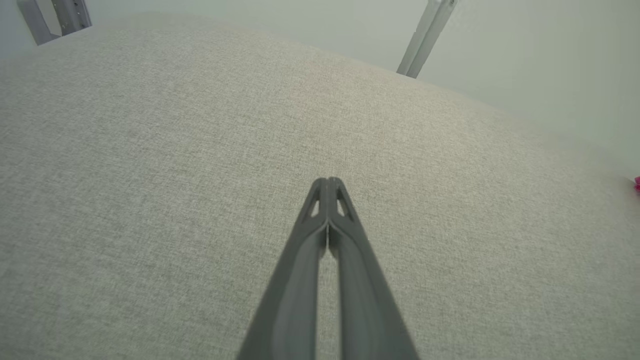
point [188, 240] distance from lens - 14.7cm
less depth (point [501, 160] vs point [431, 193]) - point [431, 193]
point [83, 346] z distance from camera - 10.8cm
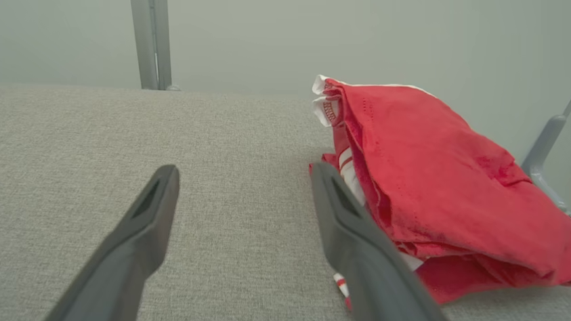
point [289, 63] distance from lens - 75.9cm
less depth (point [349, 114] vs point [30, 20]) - point [349, 114]
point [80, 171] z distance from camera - 26.5cm
